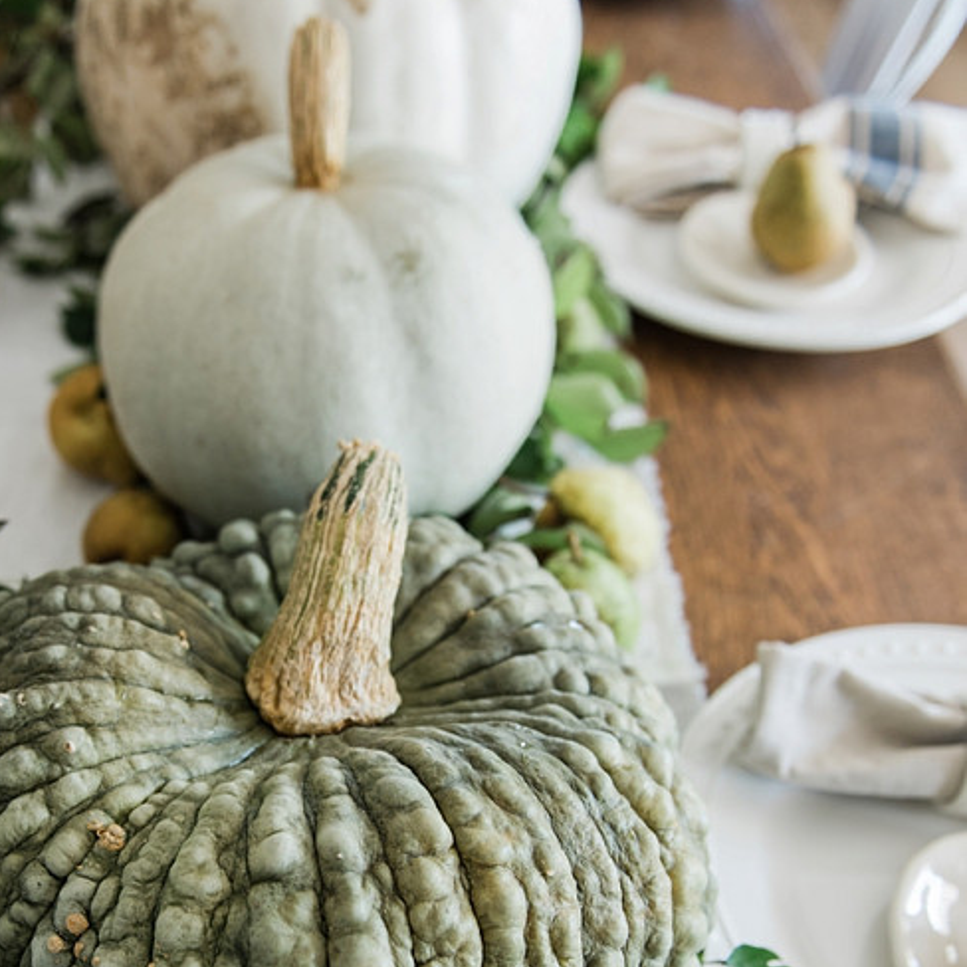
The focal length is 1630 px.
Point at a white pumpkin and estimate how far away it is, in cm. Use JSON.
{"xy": [325, 316], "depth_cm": 72.6}
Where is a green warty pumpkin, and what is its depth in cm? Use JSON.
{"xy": [308, 841], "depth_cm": 56.4}
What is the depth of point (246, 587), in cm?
68.7
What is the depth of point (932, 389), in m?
0.980
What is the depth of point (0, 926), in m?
0.572
